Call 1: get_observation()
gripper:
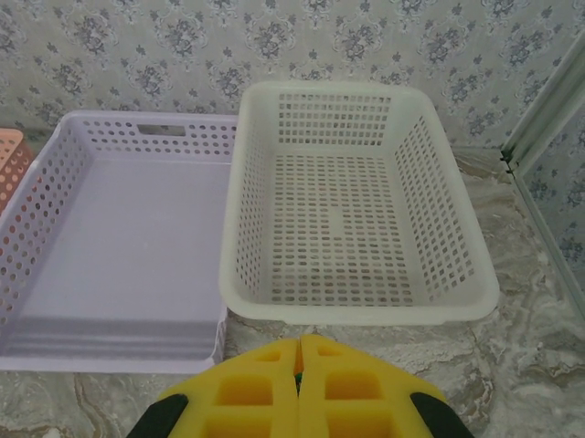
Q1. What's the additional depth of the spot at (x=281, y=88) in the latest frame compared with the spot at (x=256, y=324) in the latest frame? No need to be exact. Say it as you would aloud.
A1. ninety-eight millimetres

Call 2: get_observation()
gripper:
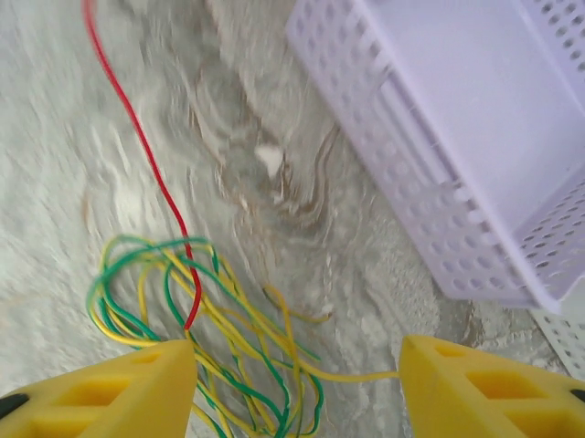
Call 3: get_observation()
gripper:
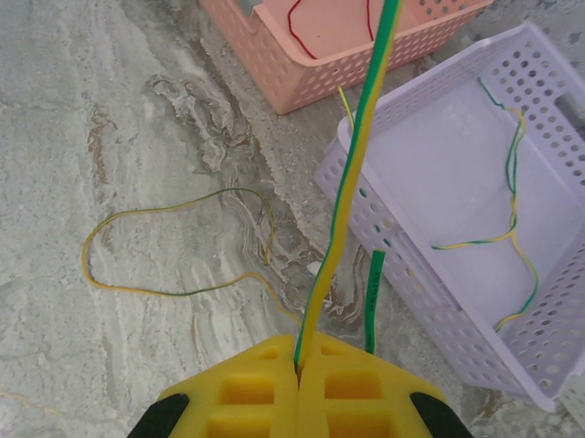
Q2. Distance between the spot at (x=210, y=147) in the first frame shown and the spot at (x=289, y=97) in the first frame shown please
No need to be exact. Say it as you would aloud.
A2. one hundred thirty-seven millimetres

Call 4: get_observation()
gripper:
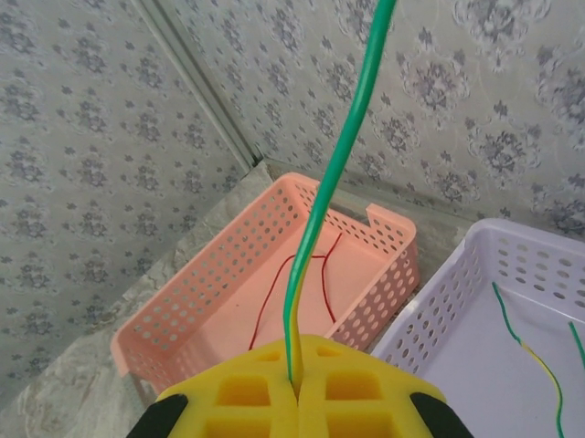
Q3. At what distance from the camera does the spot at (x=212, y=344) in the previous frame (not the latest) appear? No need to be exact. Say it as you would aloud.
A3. two hundred sixty millimetres

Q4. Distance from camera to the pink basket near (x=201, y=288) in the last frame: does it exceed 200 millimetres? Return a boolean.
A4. true

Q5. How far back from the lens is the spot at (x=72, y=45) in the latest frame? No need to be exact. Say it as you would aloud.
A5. five hundred millimetres

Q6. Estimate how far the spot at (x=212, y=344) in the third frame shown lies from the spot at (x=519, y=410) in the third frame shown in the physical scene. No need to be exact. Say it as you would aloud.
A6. two hundred ninety-one millimetres

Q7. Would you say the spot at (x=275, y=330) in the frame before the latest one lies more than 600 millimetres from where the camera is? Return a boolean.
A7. false

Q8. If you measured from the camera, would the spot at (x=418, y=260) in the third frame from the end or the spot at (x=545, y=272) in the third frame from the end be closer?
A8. the spot at (x=545, y=272) in the third frame from the end

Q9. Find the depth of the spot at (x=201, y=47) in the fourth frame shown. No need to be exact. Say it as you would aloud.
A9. five hundred sixty-nine millimetres

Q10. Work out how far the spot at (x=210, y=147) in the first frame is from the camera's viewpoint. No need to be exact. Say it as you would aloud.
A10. five hundred twenty-nine millimetres

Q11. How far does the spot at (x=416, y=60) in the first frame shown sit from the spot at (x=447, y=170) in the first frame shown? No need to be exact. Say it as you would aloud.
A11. one hundred seventy-nine millimetres

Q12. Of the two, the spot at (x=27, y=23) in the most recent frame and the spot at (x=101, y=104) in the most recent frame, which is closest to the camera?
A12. the spot at (x=27, y=23) in the most recent frame

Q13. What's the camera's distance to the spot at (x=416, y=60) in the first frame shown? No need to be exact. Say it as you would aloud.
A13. four hundred ninety-six millimetres

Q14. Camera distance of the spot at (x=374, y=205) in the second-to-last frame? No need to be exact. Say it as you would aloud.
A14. two hundred seventy-eight millimetres

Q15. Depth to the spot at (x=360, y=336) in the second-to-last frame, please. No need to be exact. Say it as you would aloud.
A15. three hundred one millimetres

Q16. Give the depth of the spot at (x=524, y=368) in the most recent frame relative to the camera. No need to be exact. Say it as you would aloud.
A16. two hundred eighty-seven millimetres

